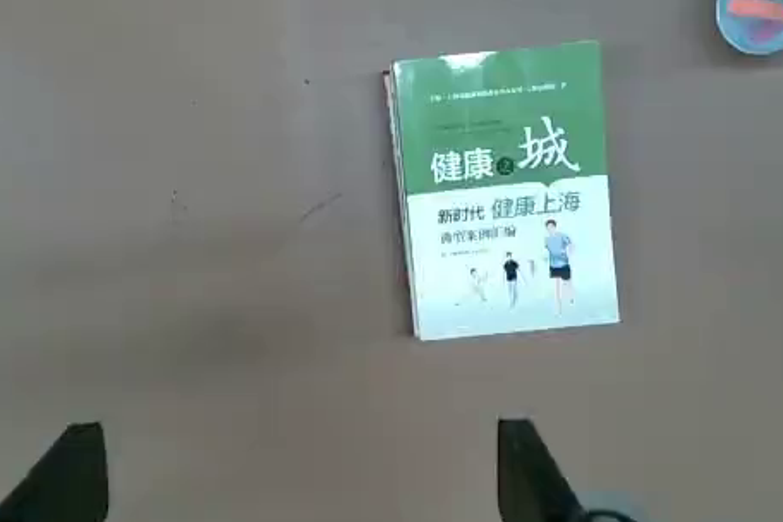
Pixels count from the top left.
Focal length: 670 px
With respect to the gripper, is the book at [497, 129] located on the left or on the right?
Right.
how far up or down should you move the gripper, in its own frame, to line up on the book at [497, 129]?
Up: 6.0 centimetres.
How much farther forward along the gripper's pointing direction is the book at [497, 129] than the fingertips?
41.2 centimetres.
